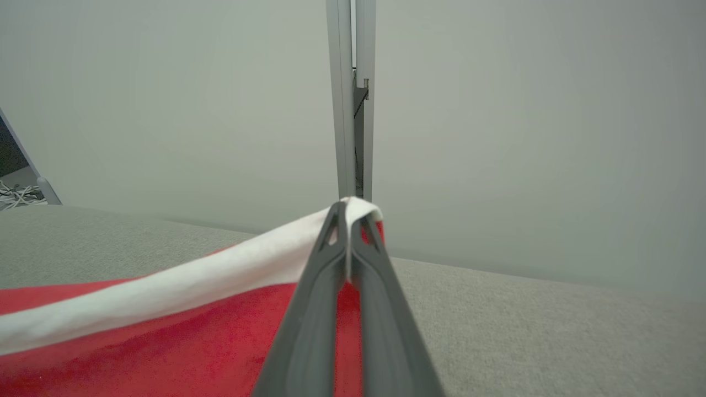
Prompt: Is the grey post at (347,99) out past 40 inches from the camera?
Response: No.

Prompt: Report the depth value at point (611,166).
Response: I'd estimate 16.5 inches.

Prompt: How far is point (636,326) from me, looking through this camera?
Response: Close to 8.6 inches.

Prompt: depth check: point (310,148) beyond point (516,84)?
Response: Yes.

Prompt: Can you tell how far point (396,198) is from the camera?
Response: 21.6 inches, roughly.

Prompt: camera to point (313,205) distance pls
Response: 23.5 inches or so.

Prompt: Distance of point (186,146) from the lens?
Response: The camera is 23.8 inches from point (186,146).

